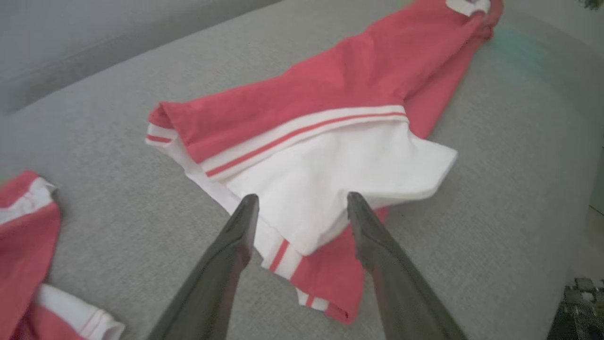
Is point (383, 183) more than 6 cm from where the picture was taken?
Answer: Yes
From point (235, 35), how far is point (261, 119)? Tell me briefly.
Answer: roughly 19.5 cm
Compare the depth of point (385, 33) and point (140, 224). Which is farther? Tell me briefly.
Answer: My answer is point (385, 33).
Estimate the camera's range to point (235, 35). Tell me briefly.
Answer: 28.5 cm.
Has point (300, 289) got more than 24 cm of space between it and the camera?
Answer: No
